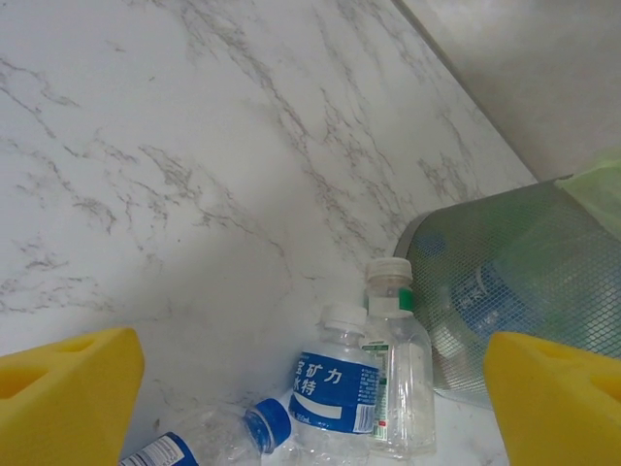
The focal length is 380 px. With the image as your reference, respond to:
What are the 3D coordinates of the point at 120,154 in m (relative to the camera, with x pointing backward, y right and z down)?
(-0.242, -0.121, -0.049)

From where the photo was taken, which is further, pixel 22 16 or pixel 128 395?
pixel 22 16

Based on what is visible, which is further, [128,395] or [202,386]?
[202,386]

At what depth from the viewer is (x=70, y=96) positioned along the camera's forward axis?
0.228 metres

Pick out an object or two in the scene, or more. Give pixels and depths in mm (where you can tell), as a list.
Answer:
- blue-capped bottle [209,446]: 255 mm
- plainer clear white-capped bottle [398,354]
- blue label [335,389]: 259 mm

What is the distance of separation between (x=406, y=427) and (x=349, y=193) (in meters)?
0.206

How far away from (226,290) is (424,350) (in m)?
0.173

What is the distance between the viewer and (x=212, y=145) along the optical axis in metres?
0.284

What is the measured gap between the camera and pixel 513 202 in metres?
0.324

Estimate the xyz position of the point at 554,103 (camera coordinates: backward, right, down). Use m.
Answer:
(-0.565, 0.369, -0.192)

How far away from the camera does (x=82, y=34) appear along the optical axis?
0.776 feet

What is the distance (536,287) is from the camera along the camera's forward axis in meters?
0.273

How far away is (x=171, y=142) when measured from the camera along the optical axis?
10.40 inches

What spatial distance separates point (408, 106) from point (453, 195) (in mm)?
130

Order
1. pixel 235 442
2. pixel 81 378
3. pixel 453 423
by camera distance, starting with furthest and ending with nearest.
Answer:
pixel 453 423
pixel 235 442
pixel 81 378

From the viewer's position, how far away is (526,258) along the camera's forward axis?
0.285 metres

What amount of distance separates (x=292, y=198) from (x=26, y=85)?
19.2 cm

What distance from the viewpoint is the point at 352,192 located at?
37.3 cm
